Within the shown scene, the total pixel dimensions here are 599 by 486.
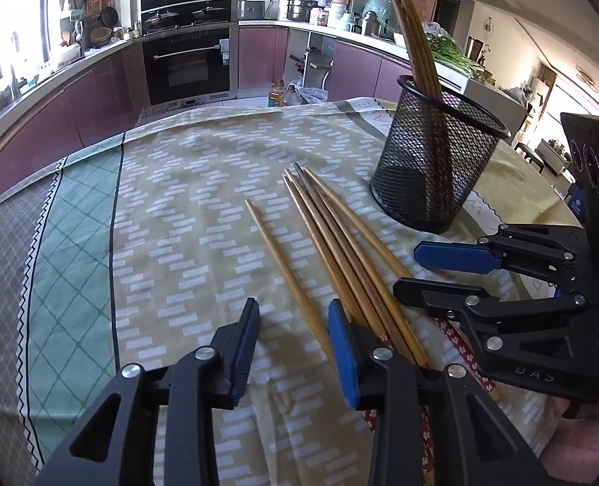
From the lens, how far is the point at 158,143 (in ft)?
0.69

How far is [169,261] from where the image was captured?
0.14m

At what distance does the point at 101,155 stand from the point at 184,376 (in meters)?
0.26

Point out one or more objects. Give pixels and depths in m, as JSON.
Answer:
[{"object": "worktop", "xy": [192, 207], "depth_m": 0.168}]

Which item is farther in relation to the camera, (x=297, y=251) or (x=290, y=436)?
(x=297, y=251)

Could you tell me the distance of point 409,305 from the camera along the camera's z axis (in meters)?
0.13

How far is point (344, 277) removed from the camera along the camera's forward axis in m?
0.14

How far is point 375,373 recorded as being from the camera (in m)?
0.07

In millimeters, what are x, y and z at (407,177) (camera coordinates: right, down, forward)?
(76, -45, 161)

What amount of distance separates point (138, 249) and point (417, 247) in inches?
7.22

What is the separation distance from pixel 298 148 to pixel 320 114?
9.5 cm

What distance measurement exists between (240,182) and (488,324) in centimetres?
18.7

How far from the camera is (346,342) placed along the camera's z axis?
8.4cm

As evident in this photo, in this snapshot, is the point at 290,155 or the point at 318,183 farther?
the point at 290,155

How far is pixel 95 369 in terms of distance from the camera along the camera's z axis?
0.291ft

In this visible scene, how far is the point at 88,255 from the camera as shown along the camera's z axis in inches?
5.13

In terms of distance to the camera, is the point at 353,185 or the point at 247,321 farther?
the point at 353,185

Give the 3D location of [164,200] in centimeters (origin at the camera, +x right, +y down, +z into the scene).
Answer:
(-10.1, -3.2, 16.9)
